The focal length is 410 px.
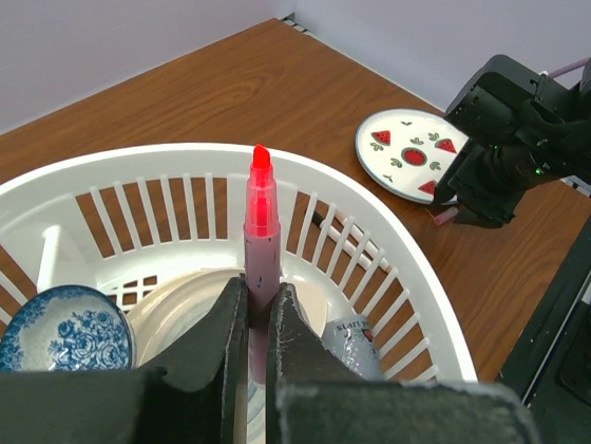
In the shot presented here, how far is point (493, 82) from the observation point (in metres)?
0.347

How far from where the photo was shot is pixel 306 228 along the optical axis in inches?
17.45

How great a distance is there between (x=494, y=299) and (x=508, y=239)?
4.24 inches

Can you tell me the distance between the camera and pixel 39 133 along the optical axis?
593 mm

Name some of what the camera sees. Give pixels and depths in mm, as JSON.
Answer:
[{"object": "red pen", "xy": [261, 223], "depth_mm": 117}]

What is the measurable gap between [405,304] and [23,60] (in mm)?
606

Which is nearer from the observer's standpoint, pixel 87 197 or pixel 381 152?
pixel 87 197

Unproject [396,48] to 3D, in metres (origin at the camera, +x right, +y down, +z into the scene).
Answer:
(0.198, -0.342, 0.811)

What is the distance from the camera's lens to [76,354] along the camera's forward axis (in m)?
0.371

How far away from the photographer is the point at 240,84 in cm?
72.2

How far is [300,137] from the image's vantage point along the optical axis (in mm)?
653

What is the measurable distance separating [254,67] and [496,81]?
1.664 feet

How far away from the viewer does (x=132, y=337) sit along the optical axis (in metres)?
0.332

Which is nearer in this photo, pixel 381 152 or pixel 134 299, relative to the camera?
pixel 134 299

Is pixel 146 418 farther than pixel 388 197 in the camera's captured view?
No

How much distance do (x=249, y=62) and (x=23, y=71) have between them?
0.368 m

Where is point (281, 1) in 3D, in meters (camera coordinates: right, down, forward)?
(-0.031, -0.470, 0.872)

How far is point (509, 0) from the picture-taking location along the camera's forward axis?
2.081 feet
